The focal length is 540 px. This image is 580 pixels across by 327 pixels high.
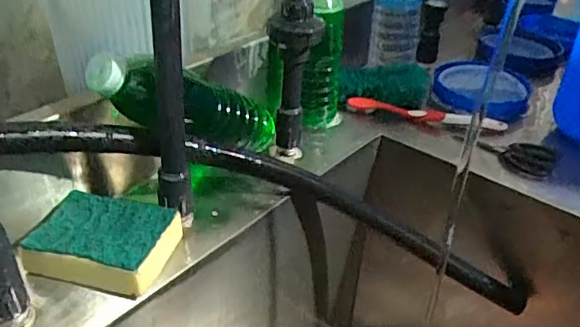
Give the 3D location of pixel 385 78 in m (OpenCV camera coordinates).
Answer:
(0.121, -0.108, 0.684)

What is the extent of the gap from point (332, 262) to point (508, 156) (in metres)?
0.246

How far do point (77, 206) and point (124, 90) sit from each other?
10.7 cm

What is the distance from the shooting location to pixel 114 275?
0.392 metres

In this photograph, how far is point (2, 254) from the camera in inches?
13.35

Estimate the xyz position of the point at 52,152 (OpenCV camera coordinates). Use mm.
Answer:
(-178, -8, 403)

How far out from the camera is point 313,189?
1.769ft

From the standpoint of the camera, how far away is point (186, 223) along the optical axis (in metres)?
0.470

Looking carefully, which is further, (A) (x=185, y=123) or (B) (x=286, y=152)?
(B) (x=286, y=152)

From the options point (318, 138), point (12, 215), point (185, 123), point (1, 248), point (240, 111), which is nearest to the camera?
point (1, 248)

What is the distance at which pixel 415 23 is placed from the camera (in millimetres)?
719

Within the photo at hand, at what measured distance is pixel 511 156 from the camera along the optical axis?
584 mm

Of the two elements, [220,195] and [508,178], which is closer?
[220,195]

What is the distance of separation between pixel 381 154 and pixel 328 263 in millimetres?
160

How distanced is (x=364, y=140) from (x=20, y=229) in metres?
0.359

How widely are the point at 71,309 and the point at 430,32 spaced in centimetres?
57.8

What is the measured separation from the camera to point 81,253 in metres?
0.395

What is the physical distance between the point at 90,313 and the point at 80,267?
3.4 cm

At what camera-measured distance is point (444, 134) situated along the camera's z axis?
0.626m

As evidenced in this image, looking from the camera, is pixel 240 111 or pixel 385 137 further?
pixel 385 137

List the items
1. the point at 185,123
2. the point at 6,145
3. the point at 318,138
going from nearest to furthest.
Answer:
the point at 6,145 < the point at 185,123 < the point at 318,138

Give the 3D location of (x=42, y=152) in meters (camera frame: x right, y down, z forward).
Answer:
(-0.183, -0.008, 0.399)

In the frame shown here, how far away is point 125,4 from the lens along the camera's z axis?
1.537 feet
